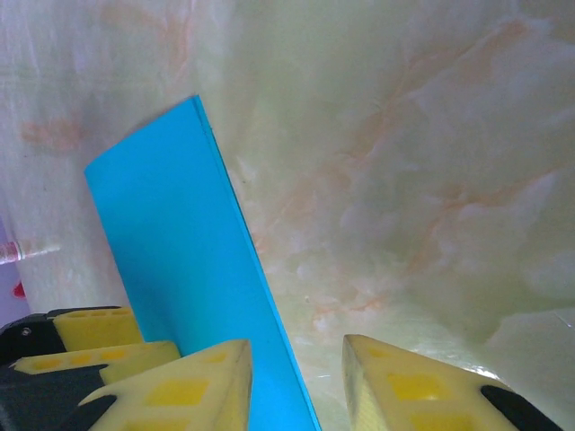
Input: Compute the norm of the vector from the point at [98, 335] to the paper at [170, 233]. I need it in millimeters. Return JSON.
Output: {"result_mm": 86}
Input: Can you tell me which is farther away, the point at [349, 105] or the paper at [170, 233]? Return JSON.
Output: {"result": "paper at [170, 233]"}
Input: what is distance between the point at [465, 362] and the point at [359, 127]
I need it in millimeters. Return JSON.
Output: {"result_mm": 71}
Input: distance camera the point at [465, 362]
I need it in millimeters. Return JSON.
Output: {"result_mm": 94}
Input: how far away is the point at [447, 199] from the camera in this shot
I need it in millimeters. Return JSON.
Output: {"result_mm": 89}
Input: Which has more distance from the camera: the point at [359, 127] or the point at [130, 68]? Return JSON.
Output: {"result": "point at [130, 68]"}
